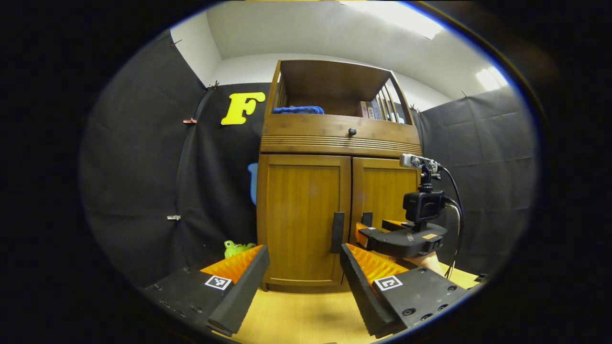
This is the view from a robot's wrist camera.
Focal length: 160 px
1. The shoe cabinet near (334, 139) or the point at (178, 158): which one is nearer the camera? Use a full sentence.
Between the shoe cabinet near (334, 139) and the point at (178, 158), the lens is nearest to the shoe cabinet near (334, 139).
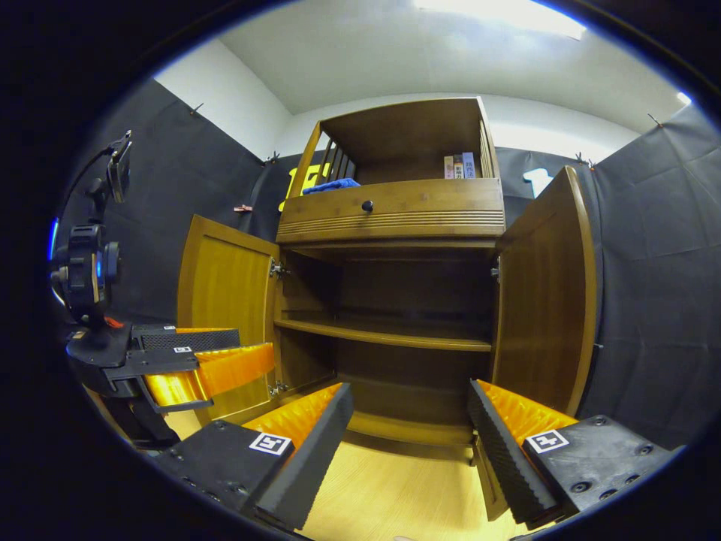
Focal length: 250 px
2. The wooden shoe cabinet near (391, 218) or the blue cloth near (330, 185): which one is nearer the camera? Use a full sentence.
Between the wooden shoe cabinet near (391, 218) and the blue cloth near (330, 185), the lens is nearest to the wooden shoe cabinet.
